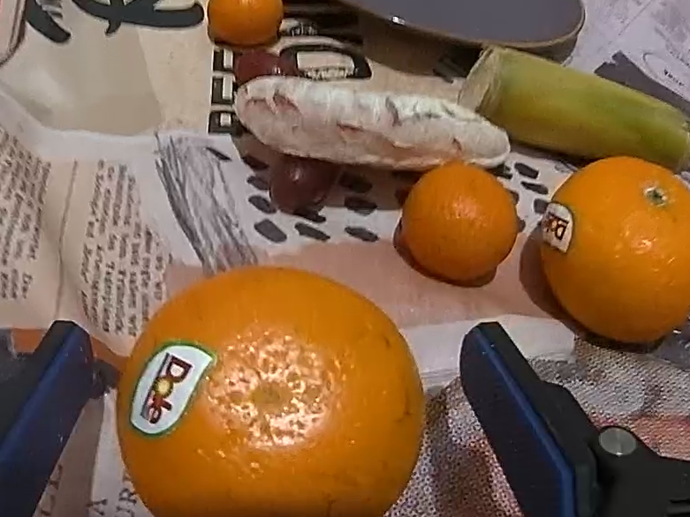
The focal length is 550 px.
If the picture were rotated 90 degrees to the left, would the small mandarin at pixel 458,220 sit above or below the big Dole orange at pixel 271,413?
above
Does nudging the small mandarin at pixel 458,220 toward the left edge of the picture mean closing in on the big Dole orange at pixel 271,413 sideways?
yes
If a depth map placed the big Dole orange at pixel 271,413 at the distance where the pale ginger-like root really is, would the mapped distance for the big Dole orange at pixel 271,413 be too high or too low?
too high
